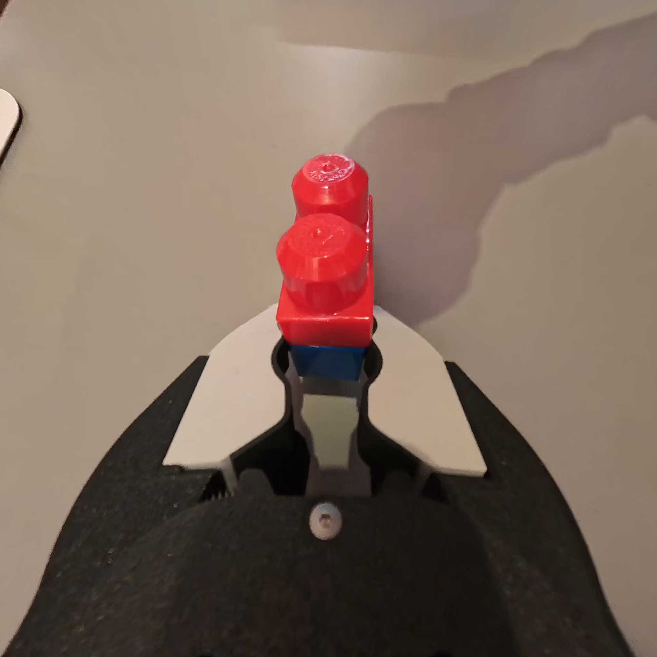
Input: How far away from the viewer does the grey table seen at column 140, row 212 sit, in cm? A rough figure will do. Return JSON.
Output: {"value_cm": 19}
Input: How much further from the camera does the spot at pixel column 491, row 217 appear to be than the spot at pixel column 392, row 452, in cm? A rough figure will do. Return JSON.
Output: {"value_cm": 12}
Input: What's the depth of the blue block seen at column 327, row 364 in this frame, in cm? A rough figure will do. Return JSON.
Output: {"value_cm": 11}
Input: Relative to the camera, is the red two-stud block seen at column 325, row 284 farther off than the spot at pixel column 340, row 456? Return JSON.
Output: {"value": false}
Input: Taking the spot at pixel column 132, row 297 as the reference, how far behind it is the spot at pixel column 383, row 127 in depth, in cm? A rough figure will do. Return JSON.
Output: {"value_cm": 3}
